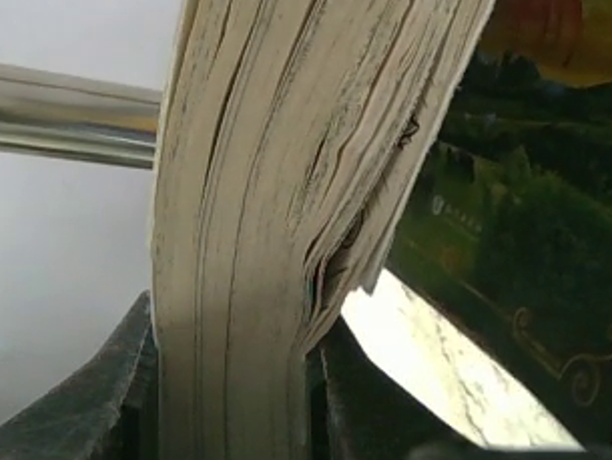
**For this image, determine the depth of the surface at (328, 179). In inches, please. Digits only.**
4.0

**Is it the surface at (223, 322) or the surface at (536, 382) that's closer to the camera?**
surface at (223, 322)

**From this vantage point, how far off is the surface at (466, 143) (inches)? Digits only.**
7.7

**please estimate depth for the surface at (366, 69)
In inches, please. Digits only.**
3.8

